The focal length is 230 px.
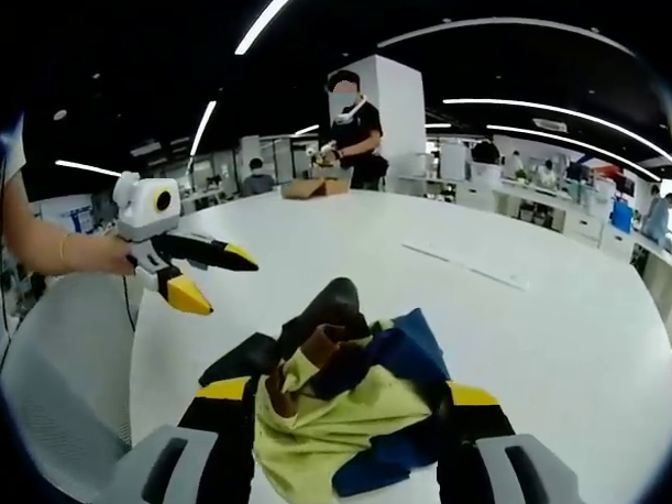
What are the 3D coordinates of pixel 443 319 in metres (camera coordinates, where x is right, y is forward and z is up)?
(0.139, 0.269, -0.085)

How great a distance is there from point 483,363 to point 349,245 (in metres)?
0.388

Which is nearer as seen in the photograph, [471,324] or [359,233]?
[471,324]

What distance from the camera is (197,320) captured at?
304mm

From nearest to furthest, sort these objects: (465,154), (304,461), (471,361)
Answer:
(304,461)
(471,361)
(465,154)

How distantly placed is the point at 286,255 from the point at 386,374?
1.325 ft

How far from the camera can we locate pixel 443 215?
776 millimetres

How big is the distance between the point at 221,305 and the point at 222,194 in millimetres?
5584

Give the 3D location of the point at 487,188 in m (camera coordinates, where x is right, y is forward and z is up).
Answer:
(1.437, 1.841, 0.646)

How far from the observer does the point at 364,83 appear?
97.43 inches

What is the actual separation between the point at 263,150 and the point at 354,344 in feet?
21.603

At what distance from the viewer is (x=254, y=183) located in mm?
2859

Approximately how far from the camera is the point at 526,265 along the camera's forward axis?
379 millimetres

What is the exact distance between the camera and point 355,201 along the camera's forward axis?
1059 mm

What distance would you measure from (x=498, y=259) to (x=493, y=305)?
19.4 centimetres

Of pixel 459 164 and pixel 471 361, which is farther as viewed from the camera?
pixel 459 164

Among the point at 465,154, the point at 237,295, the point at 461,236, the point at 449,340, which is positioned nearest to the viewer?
the point at 449,340

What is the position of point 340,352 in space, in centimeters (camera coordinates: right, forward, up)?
(0.3, 17.4, -8.0)

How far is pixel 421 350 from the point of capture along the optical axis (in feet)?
0.454

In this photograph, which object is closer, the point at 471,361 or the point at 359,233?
the point at 471,361

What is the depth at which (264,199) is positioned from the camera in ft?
4.797

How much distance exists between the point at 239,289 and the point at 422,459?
0.371m

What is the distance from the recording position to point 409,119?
2763mm
